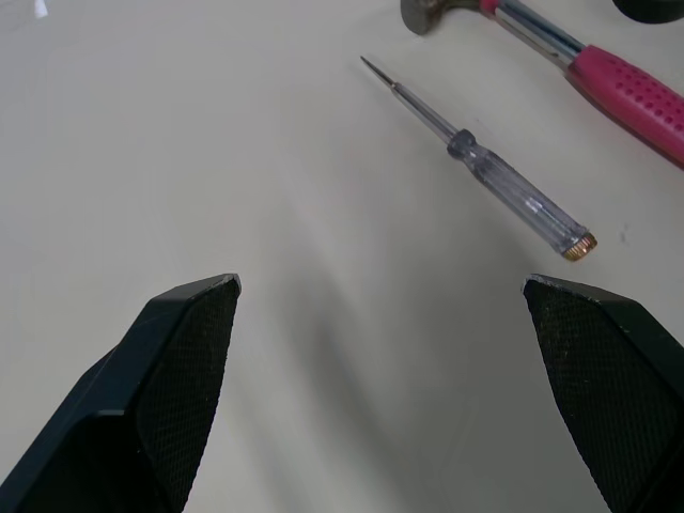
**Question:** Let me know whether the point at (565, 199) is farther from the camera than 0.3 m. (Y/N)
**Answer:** N

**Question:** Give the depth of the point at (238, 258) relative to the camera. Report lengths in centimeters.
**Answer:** 16.9

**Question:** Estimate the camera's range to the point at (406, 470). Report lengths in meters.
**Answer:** 0.138

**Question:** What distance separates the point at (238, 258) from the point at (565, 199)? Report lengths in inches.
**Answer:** 5.3

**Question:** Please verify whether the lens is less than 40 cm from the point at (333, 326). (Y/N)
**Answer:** Y

